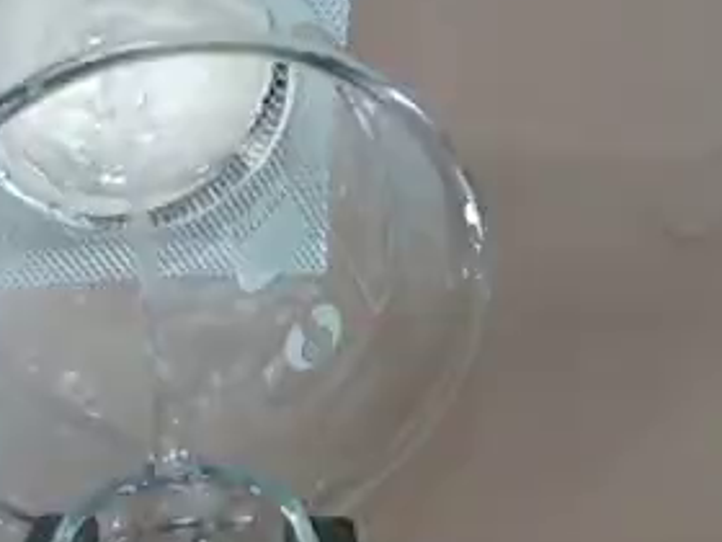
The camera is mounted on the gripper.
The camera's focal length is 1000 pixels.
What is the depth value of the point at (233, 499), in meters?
about 0.144 meters

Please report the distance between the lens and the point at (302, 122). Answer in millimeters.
about 264 millimeters

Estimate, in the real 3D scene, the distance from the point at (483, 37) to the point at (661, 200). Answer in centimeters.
about 13.1 centimeters

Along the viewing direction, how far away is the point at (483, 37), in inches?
about 16.3 inches

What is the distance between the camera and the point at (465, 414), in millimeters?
about 524 millimeters

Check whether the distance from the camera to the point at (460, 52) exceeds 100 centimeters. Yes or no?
no

